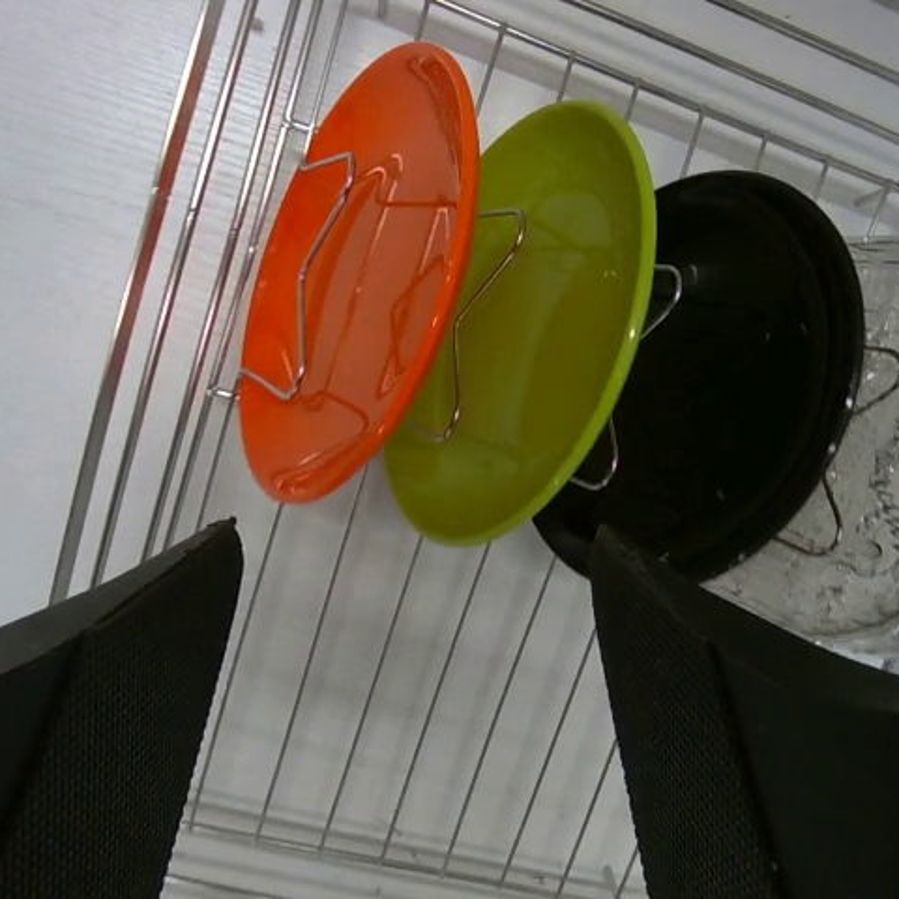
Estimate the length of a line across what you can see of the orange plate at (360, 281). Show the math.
True size ≈ 14.2 cm
Edge pixels: (290, 503), (431, 46)
Size in pixels = √((431 − 290)² + (503 − 46)²) = 478 px
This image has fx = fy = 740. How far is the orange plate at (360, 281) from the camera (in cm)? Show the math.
Depth = focal length × true size ÷ size in pixels = 740 × 14.2 ÷ 478 = 22.0 cm
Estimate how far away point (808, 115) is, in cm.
32.7
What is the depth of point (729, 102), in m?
0.32
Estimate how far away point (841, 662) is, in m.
0.08
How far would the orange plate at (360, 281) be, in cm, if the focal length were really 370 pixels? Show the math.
Depth = focal length × true size ÷ size in pixels = 370 × 14.2 ÷ 478 = 11.0 cm
